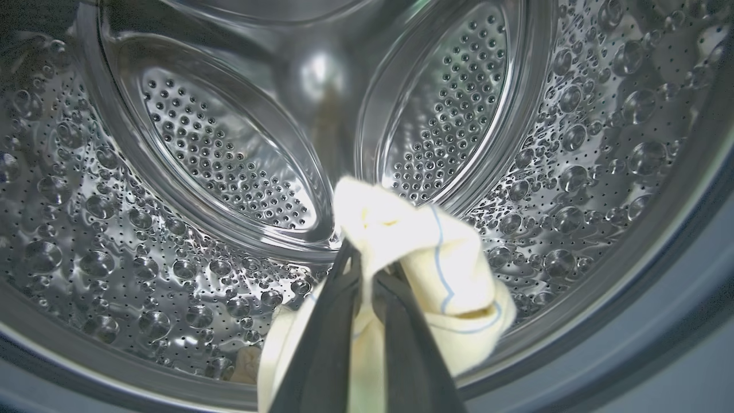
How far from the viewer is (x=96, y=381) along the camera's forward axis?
0.137 m

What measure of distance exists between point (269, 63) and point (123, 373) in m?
0.312

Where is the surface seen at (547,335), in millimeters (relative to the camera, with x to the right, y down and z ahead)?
(93, 71, 142)

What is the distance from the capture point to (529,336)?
0.150m

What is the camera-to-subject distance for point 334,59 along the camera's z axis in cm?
32.7

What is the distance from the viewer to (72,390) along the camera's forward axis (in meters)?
0.127

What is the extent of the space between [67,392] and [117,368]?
2.6 cm

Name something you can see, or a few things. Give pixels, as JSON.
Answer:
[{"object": "steel drum", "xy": [230, 172]}, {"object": "cream garment", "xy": [441, 252]}]

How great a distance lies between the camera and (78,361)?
0.451ft

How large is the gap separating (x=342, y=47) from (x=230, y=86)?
144 millimetres

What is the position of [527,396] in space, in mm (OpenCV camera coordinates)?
(78, 96, 133)

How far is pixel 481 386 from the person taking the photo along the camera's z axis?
0.154 meters

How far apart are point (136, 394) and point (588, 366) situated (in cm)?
22.4

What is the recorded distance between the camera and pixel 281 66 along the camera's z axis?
1.088 feet

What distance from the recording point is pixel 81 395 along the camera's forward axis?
0.129 m
